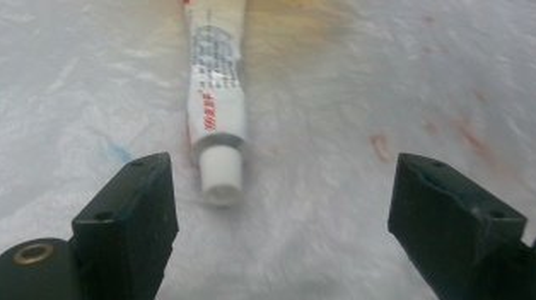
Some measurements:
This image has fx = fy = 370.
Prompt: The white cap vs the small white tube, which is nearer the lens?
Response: the white cap

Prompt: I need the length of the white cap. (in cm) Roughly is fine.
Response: roughly 2 centimeters

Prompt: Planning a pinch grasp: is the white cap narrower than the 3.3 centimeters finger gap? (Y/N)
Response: Y

